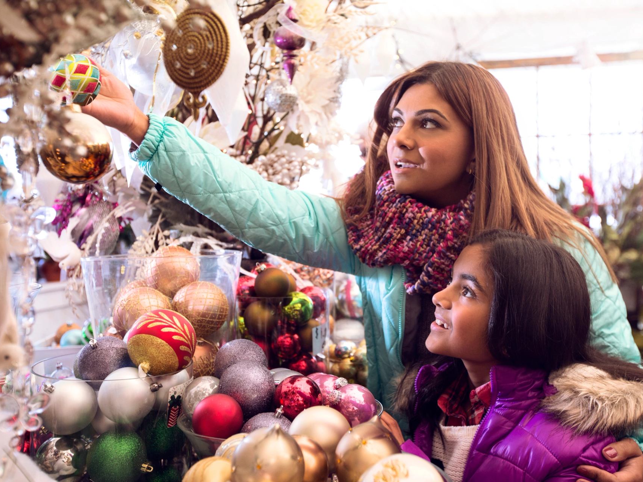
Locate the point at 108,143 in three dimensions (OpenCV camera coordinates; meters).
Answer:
(-0.22, -0.10, 0.61)

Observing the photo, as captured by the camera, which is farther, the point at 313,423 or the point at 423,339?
the point at 423,339

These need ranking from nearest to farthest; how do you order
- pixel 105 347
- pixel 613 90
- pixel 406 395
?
pixel 105 347 < pixel 406 395 < pixel 613 90

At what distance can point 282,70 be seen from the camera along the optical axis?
1321 millimetres

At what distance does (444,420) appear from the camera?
1016mm

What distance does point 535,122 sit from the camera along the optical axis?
191 inches

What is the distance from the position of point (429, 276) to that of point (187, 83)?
1.93 ft

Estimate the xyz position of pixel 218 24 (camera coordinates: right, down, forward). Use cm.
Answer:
(-12, -26, 71)

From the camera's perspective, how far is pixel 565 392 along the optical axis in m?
0.85

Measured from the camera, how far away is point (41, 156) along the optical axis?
0.55 m

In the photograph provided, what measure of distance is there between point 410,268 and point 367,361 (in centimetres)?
24

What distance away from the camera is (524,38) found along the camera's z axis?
4063 millimetres

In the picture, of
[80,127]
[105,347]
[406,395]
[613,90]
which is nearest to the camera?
[80,127]

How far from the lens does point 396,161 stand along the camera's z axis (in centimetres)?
115

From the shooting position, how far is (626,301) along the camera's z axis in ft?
10.4

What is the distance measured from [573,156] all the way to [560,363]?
4.21 m

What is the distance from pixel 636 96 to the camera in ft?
15.4

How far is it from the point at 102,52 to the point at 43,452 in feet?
2.20

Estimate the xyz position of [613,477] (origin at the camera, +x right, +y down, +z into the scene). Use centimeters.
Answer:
(40, 32, 79)

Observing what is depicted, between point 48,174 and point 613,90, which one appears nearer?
point 48,174

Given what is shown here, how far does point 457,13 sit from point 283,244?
10.9ft

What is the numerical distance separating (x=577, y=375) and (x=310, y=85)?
31.8 inches
